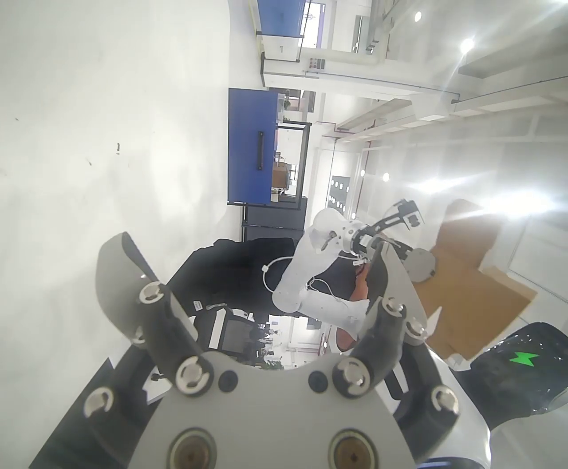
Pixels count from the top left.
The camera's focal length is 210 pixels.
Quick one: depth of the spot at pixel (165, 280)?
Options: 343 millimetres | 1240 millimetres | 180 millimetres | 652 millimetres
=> 343 millimetres
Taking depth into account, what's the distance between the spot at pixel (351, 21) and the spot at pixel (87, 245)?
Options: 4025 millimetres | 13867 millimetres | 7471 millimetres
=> 7471 millimetres
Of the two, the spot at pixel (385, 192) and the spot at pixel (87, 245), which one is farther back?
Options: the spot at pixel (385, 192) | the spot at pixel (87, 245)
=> the spot at pixel (385, 192)
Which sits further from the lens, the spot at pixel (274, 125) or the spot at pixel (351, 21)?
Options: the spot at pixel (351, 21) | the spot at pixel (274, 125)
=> the spot at pixel (351, 21)
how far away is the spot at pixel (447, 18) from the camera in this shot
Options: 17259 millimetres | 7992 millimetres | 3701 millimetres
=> 3701 millimetres
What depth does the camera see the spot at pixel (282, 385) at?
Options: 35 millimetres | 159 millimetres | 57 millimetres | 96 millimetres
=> 57 millimetres
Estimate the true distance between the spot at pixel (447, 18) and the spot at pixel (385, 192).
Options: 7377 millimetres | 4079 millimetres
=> 4079 millimetres
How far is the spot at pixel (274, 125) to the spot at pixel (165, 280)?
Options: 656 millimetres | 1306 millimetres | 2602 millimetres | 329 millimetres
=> 656 millimetres
